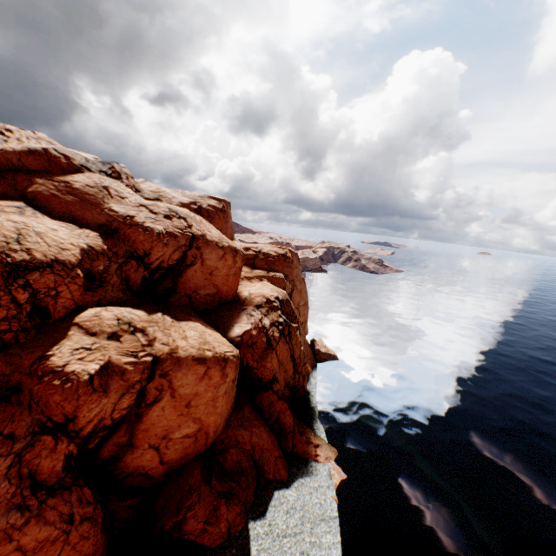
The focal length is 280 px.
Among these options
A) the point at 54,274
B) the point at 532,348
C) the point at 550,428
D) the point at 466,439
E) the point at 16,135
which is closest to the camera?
the point at 54,274

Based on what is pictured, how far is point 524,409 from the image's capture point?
44.5 meters

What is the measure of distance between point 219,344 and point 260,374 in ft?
25.1

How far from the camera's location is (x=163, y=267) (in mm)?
30484

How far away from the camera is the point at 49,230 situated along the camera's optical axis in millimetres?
22312

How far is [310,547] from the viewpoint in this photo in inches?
896

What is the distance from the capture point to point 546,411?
1754 inches

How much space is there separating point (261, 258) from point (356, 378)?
2811 cm

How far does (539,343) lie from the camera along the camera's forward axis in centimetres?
7206

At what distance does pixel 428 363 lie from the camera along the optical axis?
56.4m

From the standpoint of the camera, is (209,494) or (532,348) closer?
(209,494)

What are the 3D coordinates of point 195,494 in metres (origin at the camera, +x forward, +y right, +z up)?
(21.98, -6.56, -17.14)

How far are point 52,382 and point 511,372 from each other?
7337 cm

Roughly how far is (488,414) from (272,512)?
3743cm

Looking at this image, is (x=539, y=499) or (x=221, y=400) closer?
(x=221, y=400)

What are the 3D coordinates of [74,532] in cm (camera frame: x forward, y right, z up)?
(1705, -1249, -1558)

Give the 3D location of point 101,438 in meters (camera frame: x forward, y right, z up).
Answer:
(20.34, -12.94, -11.73)

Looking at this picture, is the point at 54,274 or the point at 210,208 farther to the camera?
the point at 210,208

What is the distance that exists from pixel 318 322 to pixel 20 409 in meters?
61.1

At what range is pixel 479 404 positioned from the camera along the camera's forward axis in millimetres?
44781

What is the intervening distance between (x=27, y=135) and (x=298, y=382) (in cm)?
4750

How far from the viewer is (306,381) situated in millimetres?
42344

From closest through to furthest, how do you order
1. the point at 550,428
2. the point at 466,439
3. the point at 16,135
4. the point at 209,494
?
the point at 209,494 → the point at 16,135 → the point at 466,439 → the point at 550,428
